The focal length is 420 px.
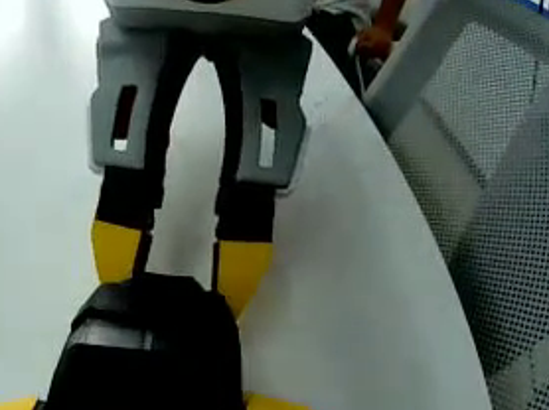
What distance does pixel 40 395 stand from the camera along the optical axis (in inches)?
5.40

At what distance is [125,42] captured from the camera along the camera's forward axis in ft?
0.498

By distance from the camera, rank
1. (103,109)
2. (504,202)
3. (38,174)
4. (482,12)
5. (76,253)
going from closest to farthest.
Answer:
(103,109) → (76,253) → (38,174) → (504,202) → (482,12)

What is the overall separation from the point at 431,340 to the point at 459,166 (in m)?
0.151

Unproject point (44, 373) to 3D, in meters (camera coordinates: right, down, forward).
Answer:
(-0.092, 0.073, 0.145)

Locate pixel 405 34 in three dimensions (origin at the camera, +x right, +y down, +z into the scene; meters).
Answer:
(0.134, -0.157, 0.361)

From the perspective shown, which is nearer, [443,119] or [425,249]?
[425,249]

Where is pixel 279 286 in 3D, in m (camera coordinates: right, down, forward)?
(0.003, 0.042, 0.212)

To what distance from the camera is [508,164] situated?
0.870ft

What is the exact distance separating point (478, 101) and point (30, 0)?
26.91 inches

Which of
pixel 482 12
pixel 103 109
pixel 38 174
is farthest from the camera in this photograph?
pixel 482 12

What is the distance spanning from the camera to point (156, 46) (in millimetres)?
154

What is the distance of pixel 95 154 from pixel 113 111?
1.9cm

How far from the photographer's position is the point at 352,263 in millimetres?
234

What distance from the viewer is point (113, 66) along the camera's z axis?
0.500 ft

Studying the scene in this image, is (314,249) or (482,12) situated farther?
(482,12)

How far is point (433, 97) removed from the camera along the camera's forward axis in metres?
0.337

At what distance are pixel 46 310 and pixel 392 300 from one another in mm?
178

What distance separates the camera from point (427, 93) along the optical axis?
1.125 feet

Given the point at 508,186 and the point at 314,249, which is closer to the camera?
the point at 314,249

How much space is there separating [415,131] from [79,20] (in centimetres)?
44.1

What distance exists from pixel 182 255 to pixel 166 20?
120mm

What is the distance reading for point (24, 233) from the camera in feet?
0.649
